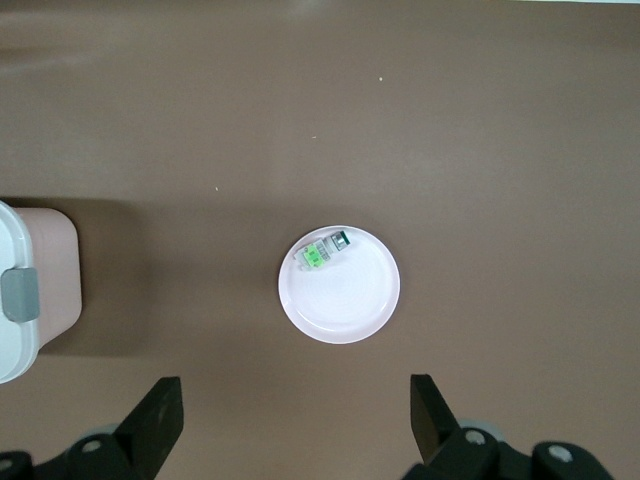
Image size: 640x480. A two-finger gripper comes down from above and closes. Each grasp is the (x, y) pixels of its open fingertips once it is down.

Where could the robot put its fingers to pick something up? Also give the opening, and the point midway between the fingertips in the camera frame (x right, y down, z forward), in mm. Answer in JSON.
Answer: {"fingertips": [[313, 222], [328, 268]], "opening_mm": 73, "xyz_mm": [-2, 6, 591]}

